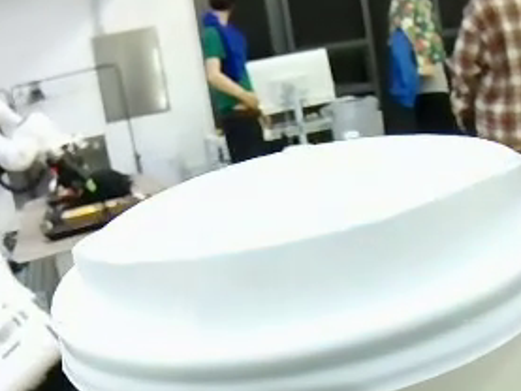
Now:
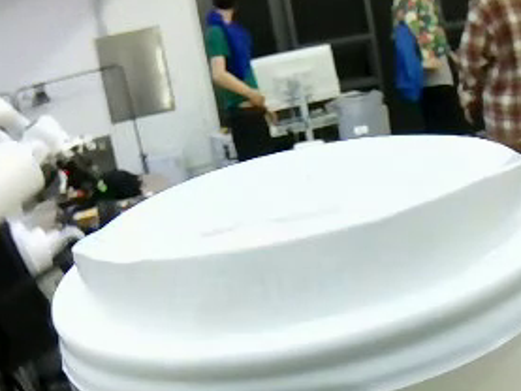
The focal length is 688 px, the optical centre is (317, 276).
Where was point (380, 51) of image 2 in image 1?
[377, 57]
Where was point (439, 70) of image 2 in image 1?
[434, 77]
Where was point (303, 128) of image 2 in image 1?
[297, 132]
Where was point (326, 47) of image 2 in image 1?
[322, 52]
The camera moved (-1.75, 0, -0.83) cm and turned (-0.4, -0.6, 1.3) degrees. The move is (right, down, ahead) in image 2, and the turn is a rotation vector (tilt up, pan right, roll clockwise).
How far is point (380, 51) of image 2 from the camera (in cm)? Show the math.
Same point in image 1: (377, 57)
Lens distortion: too large to triangulate
Depth by eye ≈ 661.3 cm
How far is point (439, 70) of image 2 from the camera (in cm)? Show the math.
Same point in image 1: (434, 77)
Lens distortion: too large to triangulate
Depth by eye ≈ 447.6 cm
